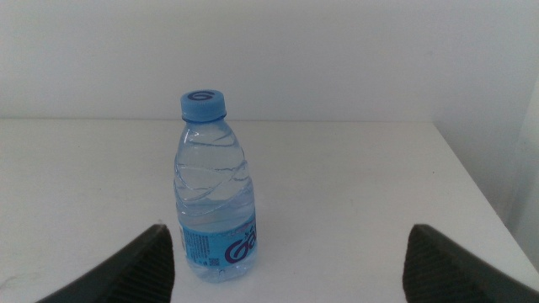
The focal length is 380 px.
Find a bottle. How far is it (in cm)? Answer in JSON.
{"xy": [215, 194], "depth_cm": 28.7}
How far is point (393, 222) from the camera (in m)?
0.404
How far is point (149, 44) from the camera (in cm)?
59.9
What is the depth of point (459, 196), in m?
0.447
